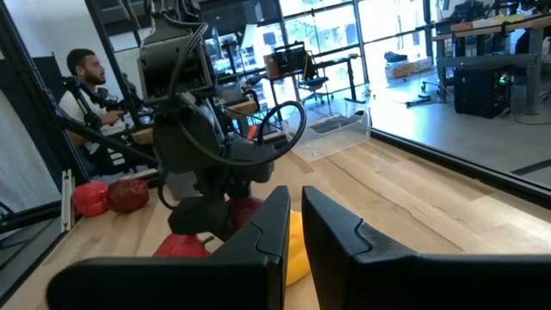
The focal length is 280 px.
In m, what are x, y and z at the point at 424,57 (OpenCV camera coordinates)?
(2.117, -1.391, 3.924)

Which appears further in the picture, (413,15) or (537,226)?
(413,15)

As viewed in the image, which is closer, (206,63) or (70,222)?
(206,63)

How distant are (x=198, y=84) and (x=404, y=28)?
4343mm

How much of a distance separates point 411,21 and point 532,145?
2387 millimetres

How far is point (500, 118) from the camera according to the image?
9.288ft

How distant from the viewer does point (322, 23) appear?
3.772 meters

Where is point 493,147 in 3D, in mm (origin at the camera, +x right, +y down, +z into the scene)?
(1827, -69, 2307)

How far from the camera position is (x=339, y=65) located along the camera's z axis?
3.797 m

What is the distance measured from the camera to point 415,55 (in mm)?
3932

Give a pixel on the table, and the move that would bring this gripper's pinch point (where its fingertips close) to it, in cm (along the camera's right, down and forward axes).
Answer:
(379, 194), offset (16.0, 4.3, 34.4)

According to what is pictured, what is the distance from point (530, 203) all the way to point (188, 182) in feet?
1.865

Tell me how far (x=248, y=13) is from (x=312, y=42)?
940 mm

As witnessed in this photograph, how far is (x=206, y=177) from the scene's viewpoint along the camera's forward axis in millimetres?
317

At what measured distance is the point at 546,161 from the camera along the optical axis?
6.374ft

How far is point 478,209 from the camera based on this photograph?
1.187 ft

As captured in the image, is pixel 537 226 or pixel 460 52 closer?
pixel 537 226

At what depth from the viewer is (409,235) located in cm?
34.8
